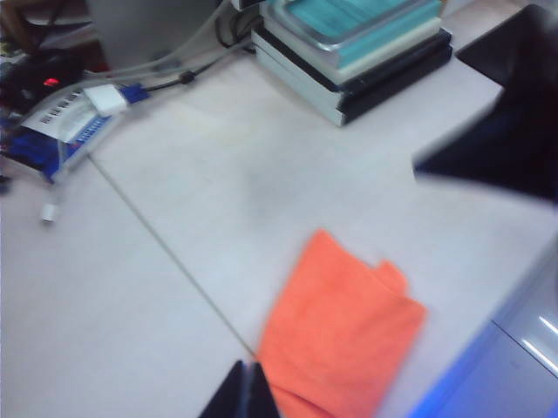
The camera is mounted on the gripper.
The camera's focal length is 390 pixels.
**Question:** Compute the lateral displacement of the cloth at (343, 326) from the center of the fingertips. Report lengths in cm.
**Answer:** 7.1 centimeters to the right

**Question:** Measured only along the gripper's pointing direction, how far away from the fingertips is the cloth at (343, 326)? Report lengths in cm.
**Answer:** about 25.9 centimeters

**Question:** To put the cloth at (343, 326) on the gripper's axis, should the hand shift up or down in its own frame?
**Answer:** down

